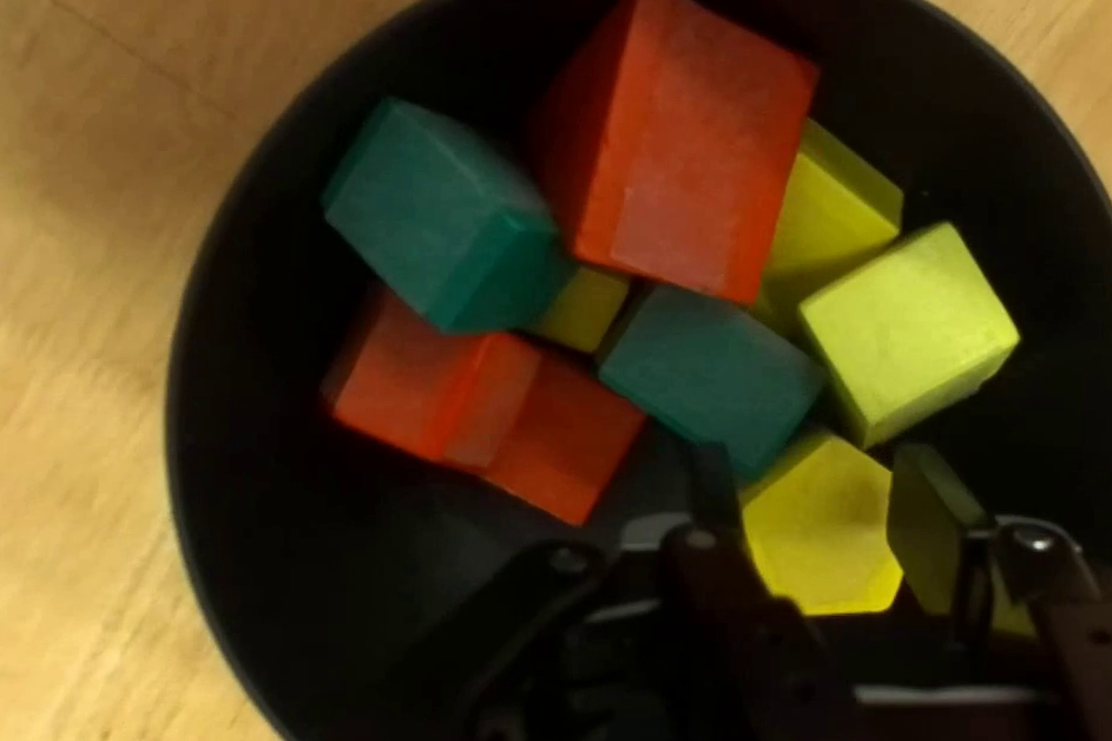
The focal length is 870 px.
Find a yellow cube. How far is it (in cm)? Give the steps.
Position in the image: (910, 328)
Edge pixels: (831, 375), (990, 287)
Size in pixels = sqrt((990 - 831)^2 + (375 - 287)^2) = 182 px
Actual size: about 3.4 cm
Depth = focal length * actual size / size in pixels = 870 * 3.4 / 182 = 16.3 cm
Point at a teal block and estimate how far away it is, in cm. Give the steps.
Position in the image: (434, 204)
Edge pixels: (352, 146), (547, 305)
Size in pixels = sqrt((547 - 352)^2 + (305 - 146)^2) = 252 px
Actual size: about 4.3 cm
Depth = focal length * actual size / size in pixels = 870 * 4.3 / 252 = 14.8 cm
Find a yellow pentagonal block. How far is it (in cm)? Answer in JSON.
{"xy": [816, 503], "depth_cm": 17.3}
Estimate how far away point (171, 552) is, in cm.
20.9
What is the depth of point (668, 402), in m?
0.170
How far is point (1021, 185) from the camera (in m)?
0.153
